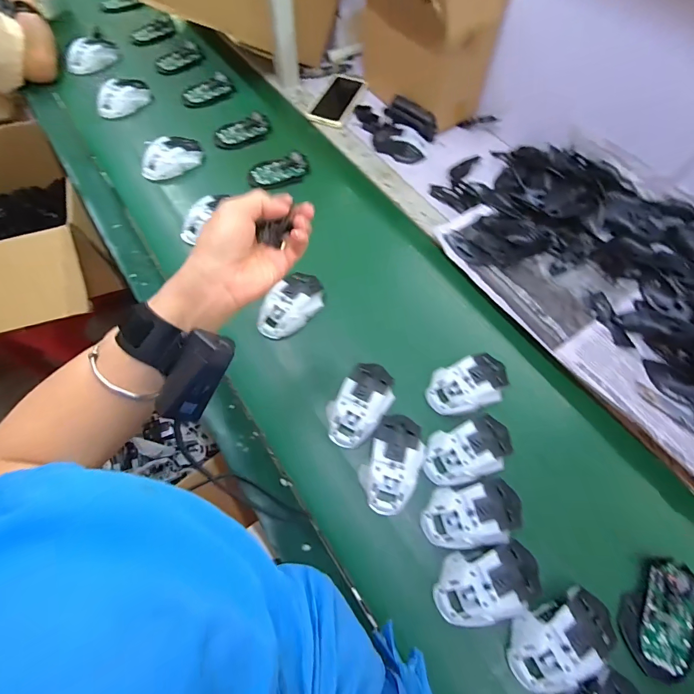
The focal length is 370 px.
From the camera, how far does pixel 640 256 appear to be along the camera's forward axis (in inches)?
21.58

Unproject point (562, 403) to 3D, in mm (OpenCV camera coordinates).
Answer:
(286, 75, 489)

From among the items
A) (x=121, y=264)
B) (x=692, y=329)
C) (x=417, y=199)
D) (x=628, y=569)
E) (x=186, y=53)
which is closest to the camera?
(x=628, y=569)

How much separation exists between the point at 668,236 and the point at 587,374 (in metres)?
0.248

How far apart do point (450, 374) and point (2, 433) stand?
0.448 m

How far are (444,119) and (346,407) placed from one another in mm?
661

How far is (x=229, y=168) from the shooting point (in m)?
0.711

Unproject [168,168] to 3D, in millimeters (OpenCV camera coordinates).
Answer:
(-321, -320, 662)

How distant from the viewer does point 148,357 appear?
0.900ft

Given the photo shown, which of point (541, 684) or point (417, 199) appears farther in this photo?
point (417, 199)

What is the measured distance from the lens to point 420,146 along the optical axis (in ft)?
2.346

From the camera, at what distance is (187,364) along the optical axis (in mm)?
260

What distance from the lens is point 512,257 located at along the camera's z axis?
60.7 cm

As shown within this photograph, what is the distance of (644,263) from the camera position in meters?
0.542

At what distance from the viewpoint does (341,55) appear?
0.846 m

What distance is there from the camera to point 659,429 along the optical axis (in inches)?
18.84

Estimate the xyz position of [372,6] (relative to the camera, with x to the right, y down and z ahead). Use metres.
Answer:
(0.047, -0.629, 0.680)

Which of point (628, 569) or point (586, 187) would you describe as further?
point (586, 187)

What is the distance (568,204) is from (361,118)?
43.8 centimetres

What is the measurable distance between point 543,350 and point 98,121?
926 mm

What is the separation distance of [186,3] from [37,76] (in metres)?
0.398

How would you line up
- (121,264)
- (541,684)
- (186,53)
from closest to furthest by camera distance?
(541,684)
(121,264)
(186,53)

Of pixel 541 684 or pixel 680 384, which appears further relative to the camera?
pixel 680 384
